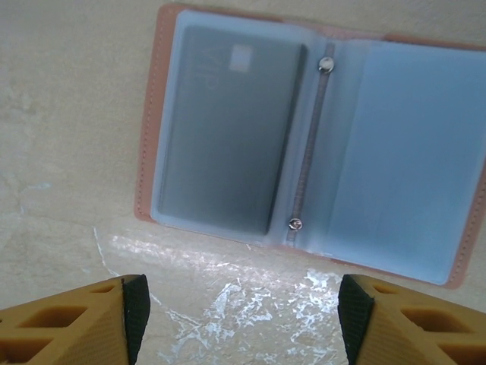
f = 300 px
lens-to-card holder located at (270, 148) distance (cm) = 13.4
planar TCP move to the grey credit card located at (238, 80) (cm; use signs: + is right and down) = -0.3, -5.3
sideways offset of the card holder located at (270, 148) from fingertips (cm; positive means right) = +1.2
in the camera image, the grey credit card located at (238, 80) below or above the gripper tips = above
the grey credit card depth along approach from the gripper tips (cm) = 6.8
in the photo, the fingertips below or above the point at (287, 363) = above
